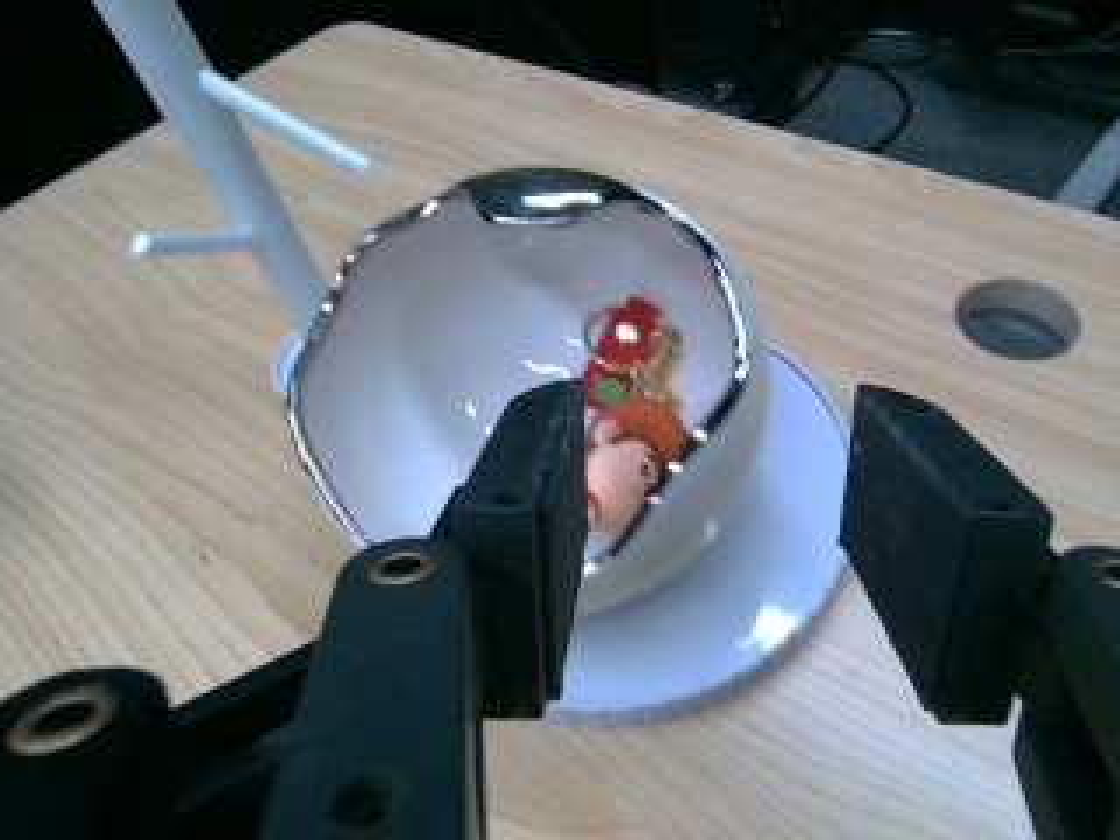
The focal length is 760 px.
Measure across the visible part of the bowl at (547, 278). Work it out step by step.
Real size ≈ 13.4 cm
Edge pixels: (320, 311), (755, 443)
Apparent size = sqrt((755 - 320)^2 + (443 - 311)^2) = 455 px
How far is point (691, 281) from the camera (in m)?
0.24
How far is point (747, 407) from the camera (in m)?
0.20
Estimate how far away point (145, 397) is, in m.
0.35
